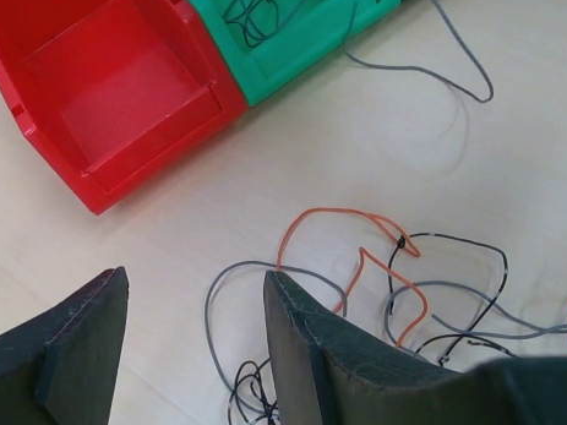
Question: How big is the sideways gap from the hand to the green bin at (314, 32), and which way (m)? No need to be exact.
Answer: The sideways correction needed to align the end effector with the green bin at (314, 32) is 0.07m to the right.

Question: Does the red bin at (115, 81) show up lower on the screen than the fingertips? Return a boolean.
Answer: False.

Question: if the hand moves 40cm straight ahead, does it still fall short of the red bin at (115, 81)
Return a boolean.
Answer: false

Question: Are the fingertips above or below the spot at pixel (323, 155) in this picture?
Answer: The fingertips appear below the spot at pixel (323, 155) in the picture.

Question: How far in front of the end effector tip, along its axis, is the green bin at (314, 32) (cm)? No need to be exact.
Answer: The remaining forward travel before the fingers are even with the green bin at (314, 32) is 20cm.

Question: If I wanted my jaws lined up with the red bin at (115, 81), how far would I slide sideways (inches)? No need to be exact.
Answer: For the fingers to line up with the red bin at (115, 81), the hand should shift 3in to the left.

